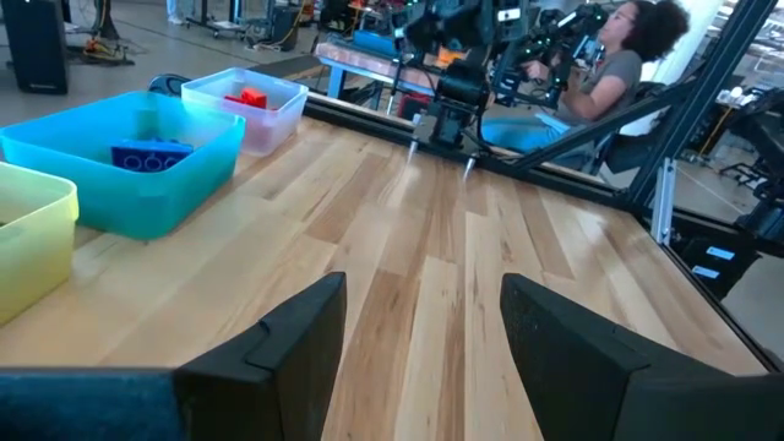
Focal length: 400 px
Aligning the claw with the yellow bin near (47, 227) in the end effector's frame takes 8.7 in to the left and 1.1 in down.
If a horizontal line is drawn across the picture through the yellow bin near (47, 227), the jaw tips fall below it.
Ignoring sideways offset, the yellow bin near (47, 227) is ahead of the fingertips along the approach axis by 4.9 in.
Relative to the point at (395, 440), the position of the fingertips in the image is higher.
